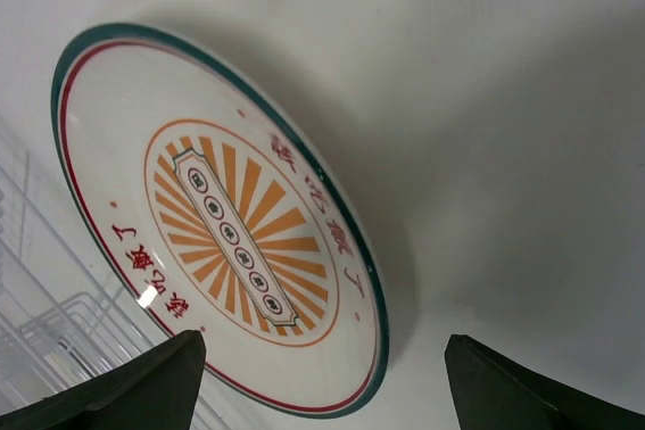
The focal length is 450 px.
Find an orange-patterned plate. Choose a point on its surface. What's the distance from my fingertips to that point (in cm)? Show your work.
Where the fingertips would meet: at (321, 343), depth ≈ 14.9 cm
Orange-patterned plate: at (209, 204), depth ≈ 21.2 cm
Forward = object depth - fingertip depth = 21.2 - 14.9 = 6.3 cm
Right of the fingertips ≈ -5.4 cm
Down from the fingertips ≈ -5.7 cm
Straight-line distance = √(forward² + right² + down²) = √(6.3² + (-5.4)² + (-5.7)²) = 10.1 cm
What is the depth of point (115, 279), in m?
0.350
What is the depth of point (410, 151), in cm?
13.9
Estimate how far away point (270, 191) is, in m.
0.183
